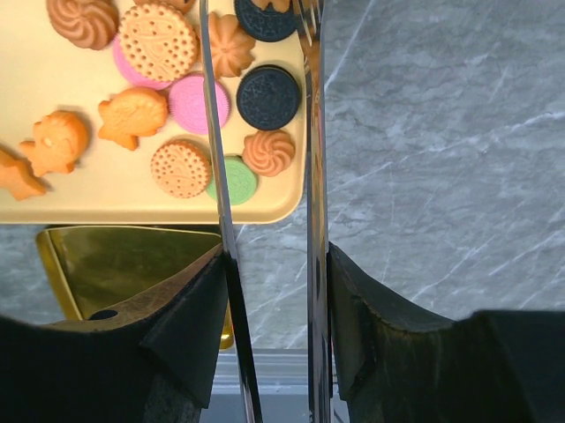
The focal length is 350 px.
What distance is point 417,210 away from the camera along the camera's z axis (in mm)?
331

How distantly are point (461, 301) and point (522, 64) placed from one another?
0.27 meters

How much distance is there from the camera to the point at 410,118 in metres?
0.28

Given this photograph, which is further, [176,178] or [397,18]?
[176,178]

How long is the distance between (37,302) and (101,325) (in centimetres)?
39.2

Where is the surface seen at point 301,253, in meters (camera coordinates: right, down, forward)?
(0.013, 0.044, 0.351)

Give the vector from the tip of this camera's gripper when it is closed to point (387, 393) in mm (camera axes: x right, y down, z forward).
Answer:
(23, 14, -88)

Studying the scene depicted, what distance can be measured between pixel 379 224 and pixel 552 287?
246 millimetres

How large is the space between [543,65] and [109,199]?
36.8cm

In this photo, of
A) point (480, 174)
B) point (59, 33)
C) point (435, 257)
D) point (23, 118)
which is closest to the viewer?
point (59, 33)

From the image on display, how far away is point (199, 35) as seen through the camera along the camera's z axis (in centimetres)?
22.8

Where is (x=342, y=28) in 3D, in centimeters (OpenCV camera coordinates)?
(3.8, -12.7, 24.1)

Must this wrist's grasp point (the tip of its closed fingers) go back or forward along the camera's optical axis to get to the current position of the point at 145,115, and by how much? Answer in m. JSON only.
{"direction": "forward", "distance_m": 0.093}

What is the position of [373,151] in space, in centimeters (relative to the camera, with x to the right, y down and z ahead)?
(7.2, -5.0, 29.4)

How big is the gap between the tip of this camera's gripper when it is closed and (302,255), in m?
0.21

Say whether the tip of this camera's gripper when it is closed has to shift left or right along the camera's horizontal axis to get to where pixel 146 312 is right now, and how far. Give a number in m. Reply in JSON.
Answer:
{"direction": "left", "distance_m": 0.026}

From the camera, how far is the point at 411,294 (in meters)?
0.40

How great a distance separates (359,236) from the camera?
0.34 meters

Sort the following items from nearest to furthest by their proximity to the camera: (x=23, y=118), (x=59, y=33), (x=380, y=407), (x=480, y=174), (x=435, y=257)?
1. (x=380, y=407)
2. (x=59, y=33)
3. (x=23, y=118)
4. (x=480, y=174)
5. (x=435, y=257)

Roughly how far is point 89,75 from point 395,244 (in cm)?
30.2

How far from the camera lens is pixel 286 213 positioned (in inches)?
12.05

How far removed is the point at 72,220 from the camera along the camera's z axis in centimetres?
30.0

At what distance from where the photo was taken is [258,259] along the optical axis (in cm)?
35.2

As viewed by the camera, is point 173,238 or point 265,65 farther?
point 173,238

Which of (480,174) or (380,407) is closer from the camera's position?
(380,407)

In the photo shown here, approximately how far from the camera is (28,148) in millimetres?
262

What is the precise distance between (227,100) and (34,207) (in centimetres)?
19.8
